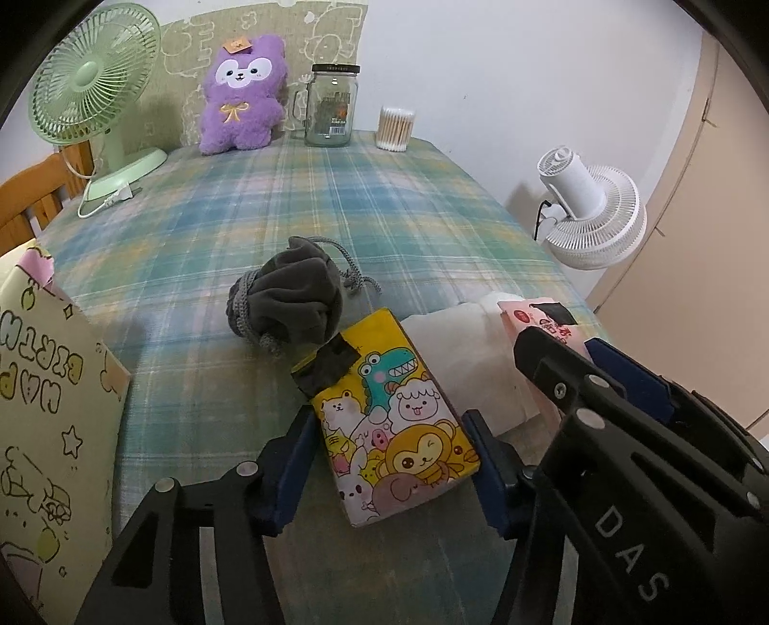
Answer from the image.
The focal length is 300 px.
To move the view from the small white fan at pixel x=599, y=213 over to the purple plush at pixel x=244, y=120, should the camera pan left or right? Left.
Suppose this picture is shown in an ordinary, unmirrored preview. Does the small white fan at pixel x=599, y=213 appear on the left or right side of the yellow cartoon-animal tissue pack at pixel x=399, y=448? Right.
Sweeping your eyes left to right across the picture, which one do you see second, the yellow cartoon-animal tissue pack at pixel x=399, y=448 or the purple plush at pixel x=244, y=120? The yellow cartoon-animal tissue pack.
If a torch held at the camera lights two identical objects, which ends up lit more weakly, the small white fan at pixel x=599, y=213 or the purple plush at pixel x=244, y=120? The small white fan.
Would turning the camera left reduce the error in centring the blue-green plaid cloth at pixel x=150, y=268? Yes.
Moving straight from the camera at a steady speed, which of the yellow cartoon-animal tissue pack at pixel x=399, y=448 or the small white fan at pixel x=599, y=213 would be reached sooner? The yellow cartoon-animal tissue pack.
